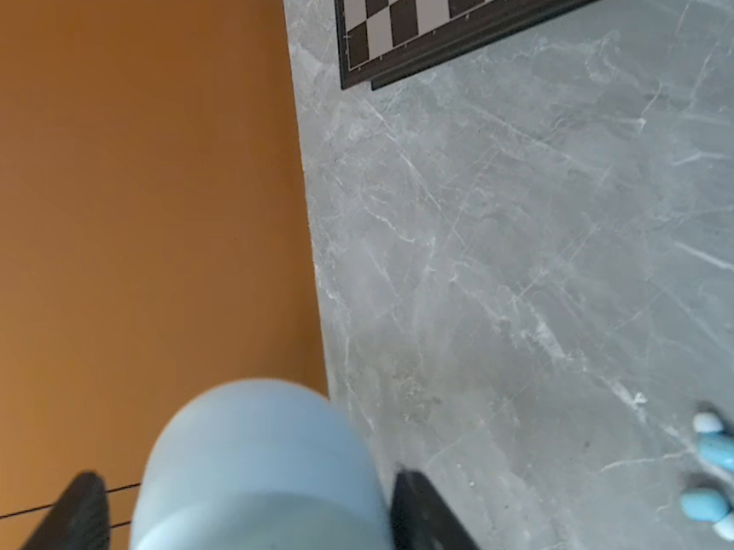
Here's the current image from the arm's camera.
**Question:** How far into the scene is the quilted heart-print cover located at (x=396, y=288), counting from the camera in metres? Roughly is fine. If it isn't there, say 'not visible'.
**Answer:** not visible

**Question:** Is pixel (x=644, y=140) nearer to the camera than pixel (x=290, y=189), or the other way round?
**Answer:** pixel (x=644, y=140)

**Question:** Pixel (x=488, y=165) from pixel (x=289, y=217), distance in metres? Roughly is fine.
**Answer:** about 0.37 m

